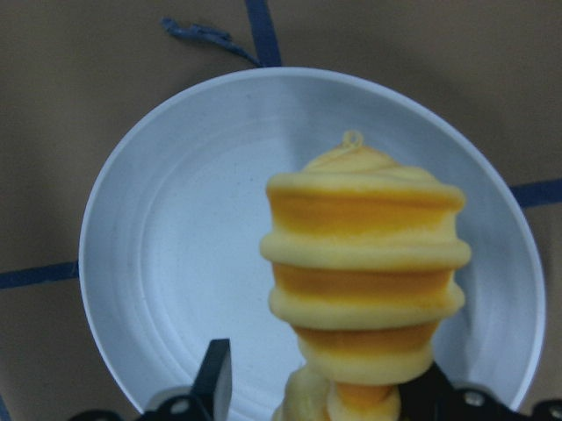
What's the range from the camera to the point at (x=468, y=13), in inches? 6.1 in
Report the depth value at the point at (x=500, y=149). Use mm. 163 mm
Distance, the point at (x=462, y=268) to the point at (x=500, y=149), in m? 0.052 m
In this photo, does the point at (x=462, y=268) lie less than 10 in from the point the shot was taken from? Yes
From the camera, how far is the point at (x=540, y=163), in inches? 6.3 in
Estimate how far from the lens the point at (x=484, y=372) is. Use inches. 6.9 in
